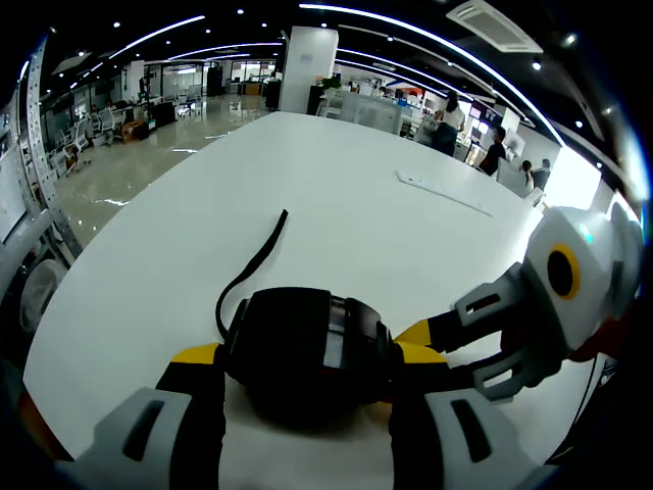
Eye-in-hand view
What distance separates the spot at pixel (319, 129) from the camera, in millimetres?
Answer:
about 664 millimetres
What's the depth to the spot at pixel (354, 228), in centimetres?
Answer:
about 27.5 centimetres
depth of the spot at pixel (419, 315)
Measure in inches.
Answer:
about 7.5 inches
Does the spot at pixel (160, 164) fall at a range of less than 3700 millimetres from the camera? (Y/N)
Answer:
Y
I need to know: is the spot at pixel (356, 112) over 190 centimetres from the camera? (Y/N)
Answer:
N
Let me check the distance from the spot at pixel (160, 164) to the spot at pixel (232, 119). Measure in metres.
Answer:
about 2.134 metres
